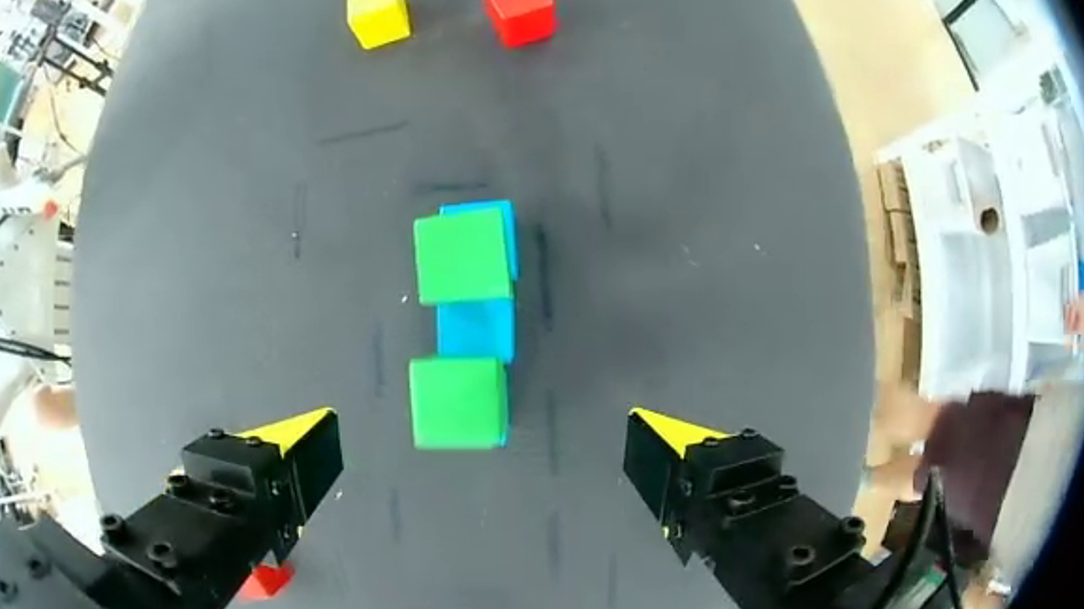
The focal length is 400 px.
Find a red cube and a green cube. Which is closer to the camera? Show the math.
Red cube: pixel (519, 8), depth ≈ 17.1 cm
Green cube: pixel (461, 256), depth ≈ 13.1 cm
Comparison: 13.1 < 17.1
Closer to the camera: green cube
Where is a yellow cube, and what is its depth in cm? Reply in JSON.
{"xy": [378, 15], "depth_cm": 18.3}
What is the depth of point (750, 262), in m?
0.177
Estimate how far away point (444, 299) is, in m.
0.130
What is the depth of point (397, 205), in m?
0.197
